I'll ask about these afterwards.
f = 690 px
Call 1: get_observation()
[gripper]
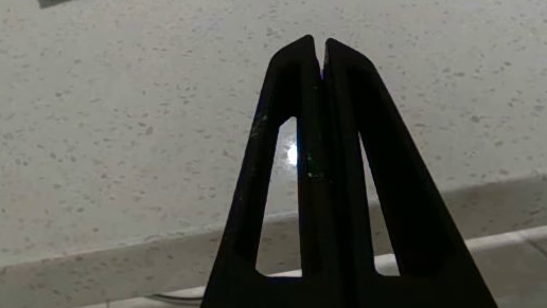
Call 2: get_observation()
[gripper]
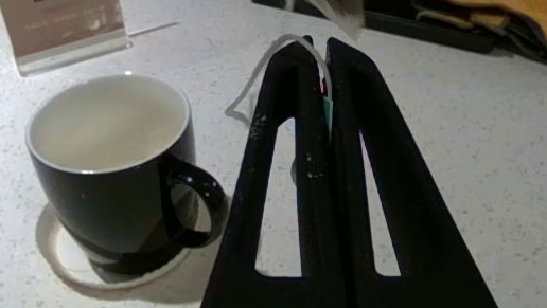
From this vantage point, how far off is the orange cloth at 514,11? around 54.7 centimeters
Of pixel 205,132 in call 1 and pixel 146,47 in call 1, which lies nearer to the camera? pixel 205,132 in call 1
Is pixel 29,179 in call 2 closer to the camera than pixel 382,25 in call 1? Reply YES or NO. NO
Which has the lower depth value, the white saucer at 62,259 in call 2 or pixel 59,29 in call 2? the white saucer at 62,259 in call 2
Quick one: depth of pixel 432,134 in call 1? around 32.4 centimeters
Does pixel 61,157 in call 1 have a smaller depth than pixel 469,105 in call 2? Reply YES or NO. YES
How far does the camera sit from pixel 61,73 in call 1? around 37.2 centimeters
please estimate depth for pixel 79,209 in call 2 around 37.3 centimeters
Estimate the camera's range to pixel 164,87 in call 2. around 40.1 centimeters
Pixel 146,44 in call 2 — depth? around 61.2 centimeters
